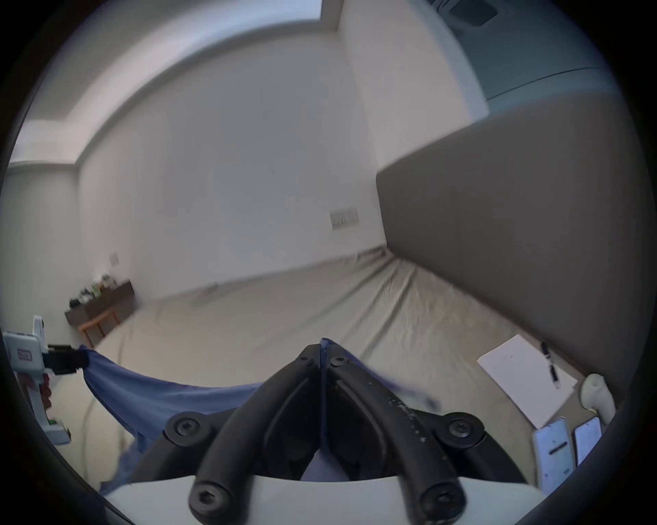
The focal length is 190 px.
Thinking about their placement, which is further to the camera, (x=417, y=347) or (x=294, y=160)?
(x=294, y=160)

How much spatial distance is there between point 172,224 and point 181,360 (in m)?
1.116

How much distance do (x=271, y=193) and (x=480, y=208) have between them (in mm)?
1114

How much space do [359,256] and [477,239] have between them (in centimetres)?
81.8

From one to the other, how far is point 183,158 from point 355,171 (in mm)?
1237

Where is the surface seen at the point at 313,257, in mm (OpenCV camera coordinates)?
(-102, -34, 1279)

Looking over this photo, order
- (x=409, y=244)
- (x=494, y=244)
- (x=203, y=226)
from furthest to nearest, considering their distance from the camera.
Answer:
(x=203, y=226)
(x=409, y=244)
(x=494, y=244)

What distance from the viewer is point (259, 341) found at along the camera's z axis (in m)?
0.547

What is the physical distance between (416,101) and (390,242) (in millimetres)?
788

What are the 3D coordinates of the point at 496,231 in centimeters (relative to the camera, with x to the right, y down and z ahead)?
(40.3, -7.6, 35.0)

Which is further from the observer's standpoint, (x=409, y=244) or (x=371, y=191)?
(x=371, y=191)

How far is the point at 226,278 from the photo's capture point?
1.261m

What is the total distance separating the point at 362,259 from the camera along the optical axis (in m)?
1.135

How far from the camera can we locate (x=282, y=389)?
6.4 cm

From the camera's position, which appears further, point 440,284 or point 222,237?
point 222,237

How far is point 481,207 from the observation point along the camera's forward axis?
1.244 ft

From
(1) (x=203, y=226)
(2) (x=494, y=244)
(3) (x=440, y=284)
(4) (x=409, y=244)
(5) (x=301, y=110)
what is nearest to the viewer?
(2) (x=494, y=244)

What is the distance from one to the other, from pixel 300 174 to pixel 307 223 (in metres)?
0.318

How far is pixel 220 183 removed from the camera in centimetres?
109.5

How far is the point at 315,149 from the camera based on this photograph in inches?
43.27

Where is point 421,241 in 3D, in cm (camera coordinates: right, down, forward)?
(39.0, -9.0, 75.2)

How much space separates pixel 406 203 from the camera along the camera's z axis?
0.809 m

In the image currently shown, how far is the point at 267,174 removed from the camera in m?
1.114
